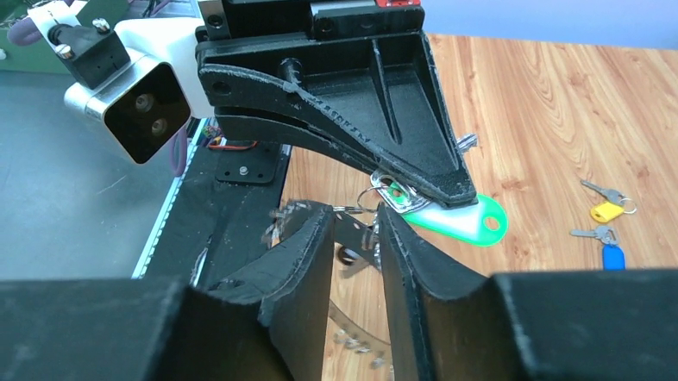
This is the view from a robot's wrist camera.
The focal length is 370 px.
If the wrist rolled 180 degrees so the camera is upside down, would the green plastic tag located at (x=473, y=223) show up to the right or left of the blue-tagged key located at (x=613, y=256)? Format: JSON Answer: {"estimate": "right"}
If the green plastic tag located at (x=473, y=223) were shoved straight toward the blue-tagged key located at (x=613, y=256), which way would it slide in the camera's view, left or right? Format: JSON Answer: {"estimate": "right"}
